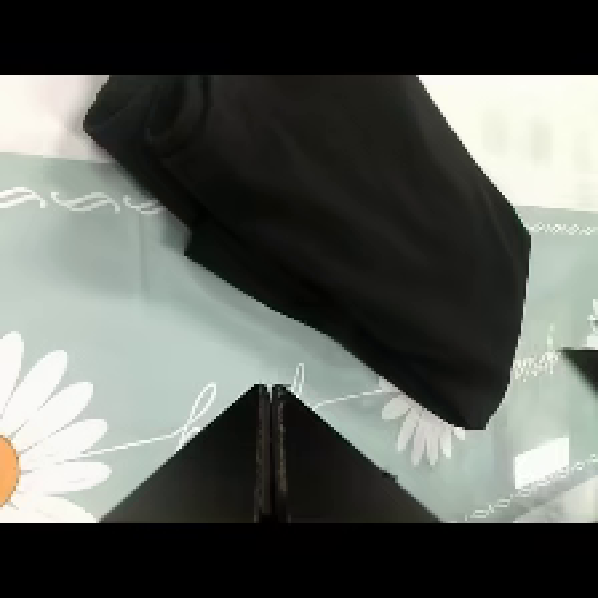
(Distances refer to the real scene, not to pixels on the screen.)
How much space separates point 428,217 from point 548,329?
0.711 feet

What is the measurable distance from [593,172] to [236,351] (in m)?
0.463

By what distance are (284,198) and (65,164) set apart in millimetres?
117

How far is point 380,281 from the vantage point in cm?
39.4

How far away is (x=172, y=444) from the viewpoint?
0.319m

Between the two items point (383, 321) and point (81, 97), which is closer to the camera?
point (81, 97)

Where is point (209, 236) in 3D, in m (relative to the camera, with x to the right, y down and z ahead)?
(-0.036, -0.038, 0.334)

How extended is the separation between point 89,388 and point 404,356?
0.217 m

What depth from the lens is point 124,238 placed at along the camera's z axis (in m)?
0.303

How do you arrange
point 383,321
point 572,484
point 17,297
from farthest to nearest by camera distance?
point 572,484, point 383,321, point 17,297

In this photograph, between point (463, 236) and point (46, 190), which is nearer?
point (46, 190)

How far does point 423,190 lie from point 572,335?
0.270 metres

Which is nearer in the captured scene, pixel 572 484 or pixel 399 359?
pixel 399 359

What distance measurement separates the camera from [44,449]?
27.7cm

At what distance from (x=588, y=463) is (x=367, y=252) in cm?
37.8

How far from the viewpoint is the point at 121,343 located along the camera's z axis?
0.302 metres

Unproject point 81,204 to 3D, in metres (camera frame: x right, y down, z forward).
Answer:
(-0.089, -0.048, 0.290)

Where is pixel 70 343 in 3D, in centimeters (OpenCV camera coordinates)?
(-9.3, 1.5, 28.5)

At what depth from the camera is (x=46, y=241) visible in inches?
11.00

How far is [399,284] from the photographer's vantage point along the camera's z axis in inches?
15.83

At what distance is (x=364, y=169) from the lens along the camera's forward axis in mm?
391

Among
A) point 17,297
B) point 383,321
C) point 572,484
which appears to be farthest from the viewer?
point 572,484

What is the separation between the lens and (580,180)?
1.995ft
